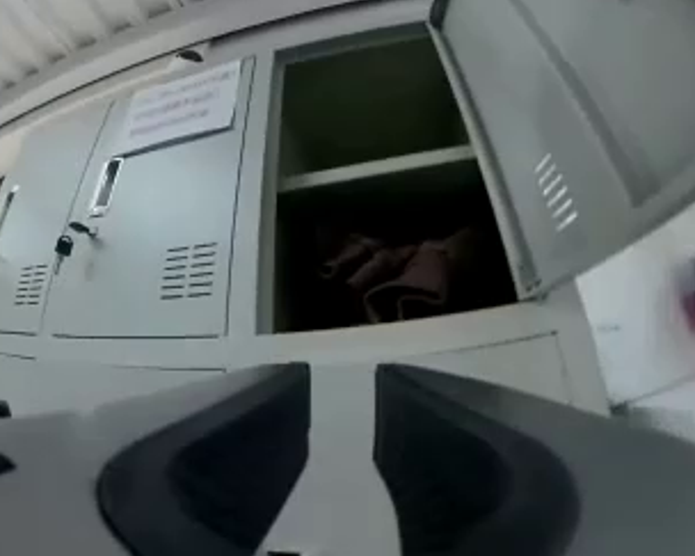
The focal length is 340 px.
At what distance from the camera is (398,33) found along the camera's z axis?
16.95 inches

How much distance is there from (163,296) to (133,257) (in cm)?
7.5

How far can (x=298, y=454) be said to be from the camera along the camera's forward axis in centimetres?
11.0

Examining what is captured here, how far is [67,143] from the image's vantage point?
1.606 ft

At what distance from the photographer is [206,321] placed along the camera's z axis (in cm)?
33.7

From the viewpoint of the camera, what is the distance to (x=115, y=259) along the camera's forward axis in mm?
384

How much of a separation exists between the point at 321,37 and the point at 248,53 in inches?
4.87

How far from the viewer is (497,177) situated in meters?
0.32

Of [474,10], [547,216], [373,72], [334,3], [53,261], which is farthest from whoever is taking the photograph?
[334,3]

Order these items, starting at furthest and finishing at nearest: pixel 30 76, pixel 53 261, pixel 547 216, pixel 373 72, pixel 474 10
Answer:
pixel 30 76 → pixel 373 72 → pixel 53 261 → pixel 474 10 → pixel 547 216

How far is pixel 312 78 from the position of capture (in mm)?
492

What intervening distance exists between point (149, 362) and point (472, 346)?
311 mm

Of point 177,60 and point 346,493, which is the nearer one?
point 346,493

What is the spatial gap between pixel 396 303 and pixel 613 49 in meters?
0.28

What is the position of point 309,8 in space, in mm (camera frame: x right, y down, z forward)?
(-155, -1094, 1131)

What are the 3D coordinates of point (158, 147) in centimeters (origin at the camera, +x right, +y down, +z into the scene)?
(-27.2, -17.7, 42.9)

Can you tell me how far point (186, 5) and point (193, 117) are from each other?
137.9 centimetres

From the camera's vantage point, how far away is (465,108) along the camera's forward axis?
0.35 metres

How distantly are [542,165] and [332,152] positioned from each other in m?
0.48

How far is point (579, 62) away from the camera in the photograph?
7.06 inches

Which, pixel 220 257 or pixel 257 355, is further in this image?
pixel 220 257

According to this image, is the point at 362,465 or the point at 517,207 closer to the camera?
the point at 362,465

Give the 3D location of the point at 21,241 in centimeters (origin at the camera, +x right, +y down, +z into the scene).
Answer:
(-53.0, -3.2, 43.6)
